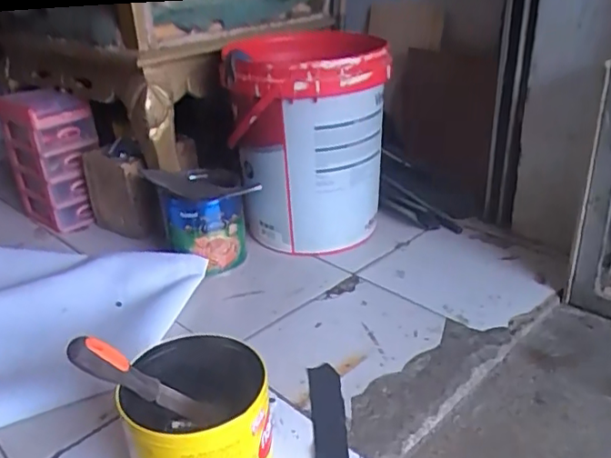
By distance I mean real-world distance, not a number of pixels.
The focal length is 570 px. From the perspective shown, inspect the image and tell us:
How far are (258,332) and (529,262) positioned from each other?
1.707 feet

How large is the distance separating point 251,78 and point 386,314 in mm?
437

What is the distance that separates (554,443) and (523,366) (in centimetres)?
15.0

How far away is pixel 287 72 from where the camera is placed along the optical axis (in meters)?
0.904

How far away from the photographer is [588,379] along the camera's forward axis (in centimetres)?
77.5

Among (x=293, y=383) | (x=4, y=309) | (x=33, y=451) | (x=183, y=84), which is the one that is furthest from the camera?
(x=183, y=84)

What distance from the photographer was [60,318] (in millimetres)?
915

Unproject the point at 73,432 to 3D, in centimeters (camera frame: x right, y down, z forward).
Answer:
(-29.1, 25.5, 71.5)

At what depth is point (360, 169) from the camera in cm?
102.0

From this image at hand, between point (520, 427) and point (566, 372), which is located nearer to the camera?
point (520, 427)

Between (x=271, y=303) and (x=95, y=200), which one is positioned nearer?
(x=271, y=303)

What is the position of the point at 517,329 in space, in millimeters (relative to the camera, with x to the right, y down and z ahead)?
(329, 156, 883)

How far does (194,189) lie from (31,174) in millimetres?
407

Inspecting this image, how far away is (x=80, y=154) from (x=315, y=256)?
1.730ft

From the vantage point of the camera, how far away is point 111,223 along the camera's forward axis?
3.949 feet

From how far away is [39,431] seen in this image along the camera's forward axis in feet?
2.332

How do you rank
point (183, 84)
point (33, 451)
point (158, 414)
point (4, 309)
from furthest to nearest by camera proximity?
point (183, 84)
point (4, 309)
point (33, 451)
point (158, 414)

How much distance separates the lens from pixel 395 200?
3.976 feet

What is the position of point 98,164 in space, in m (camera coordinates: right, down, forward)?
(-0.412, -0.128, 1.136)

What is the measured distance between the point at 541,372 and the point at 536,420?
104 millimetres

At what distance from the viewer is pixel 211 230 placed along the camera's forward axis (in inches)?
39.45

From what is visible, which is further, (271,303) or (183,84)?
(183,84)

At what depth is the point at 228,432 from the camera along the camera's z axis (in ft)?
1.696
